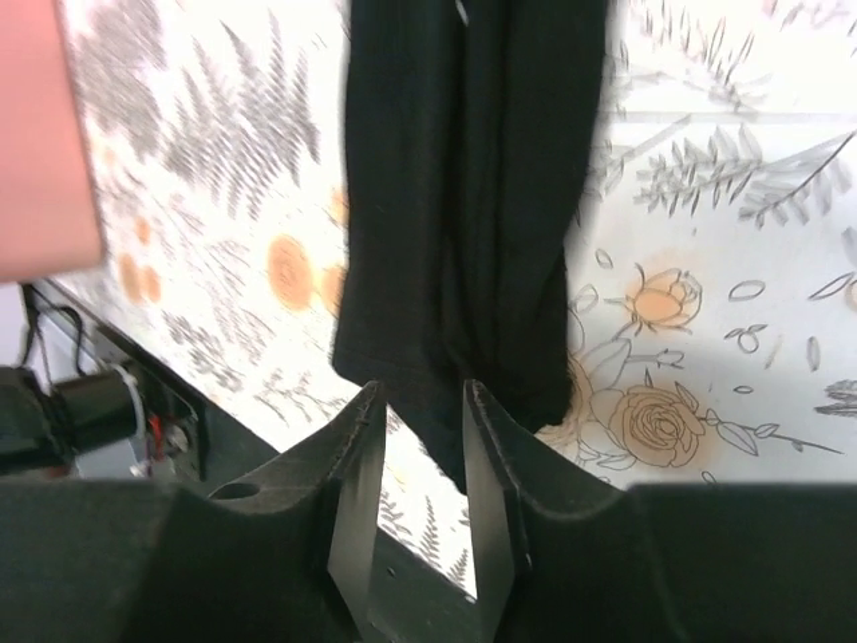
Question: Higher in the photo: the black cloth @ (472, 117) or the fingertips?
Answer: the black cloth @ (472, 117)

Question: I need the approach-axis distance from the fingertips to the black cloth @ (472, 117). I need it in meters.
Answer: 0.074 m

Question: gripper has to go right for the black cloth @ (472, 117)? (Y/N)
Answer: Y

